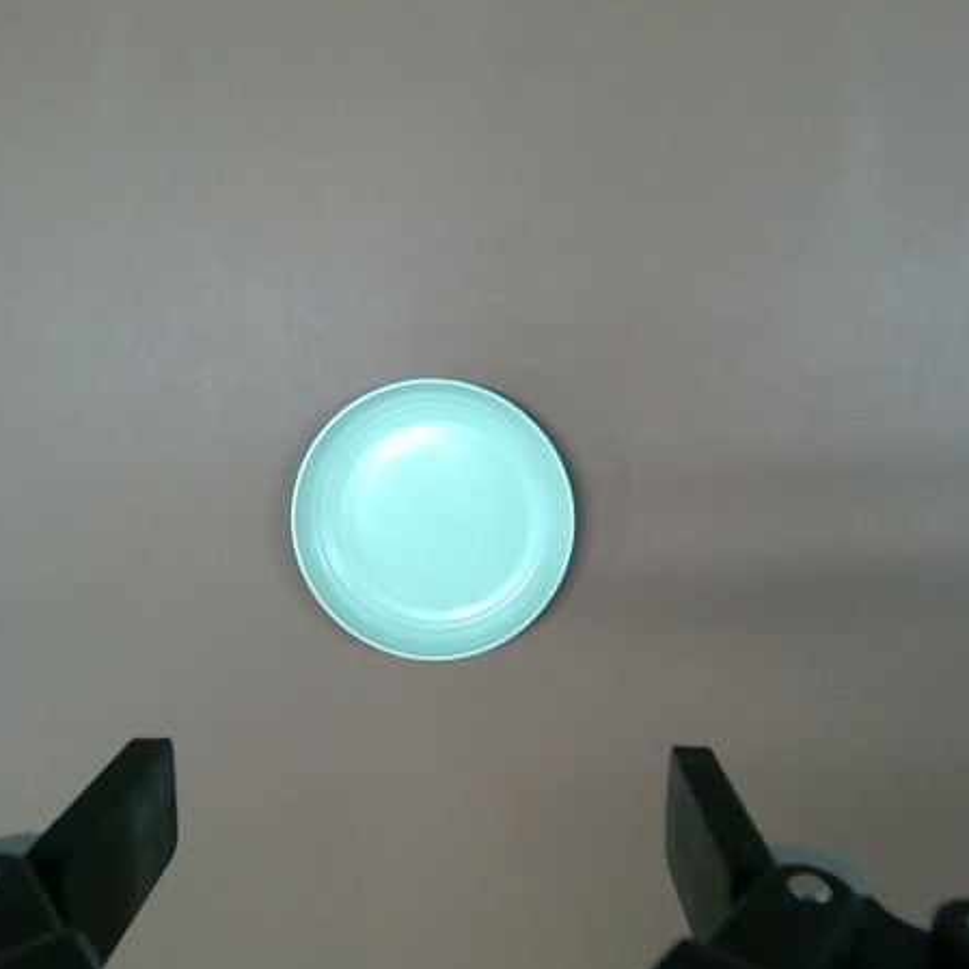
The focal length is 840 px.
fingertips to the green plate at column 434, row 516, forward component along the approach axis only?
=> That'd be 0.442 metres.
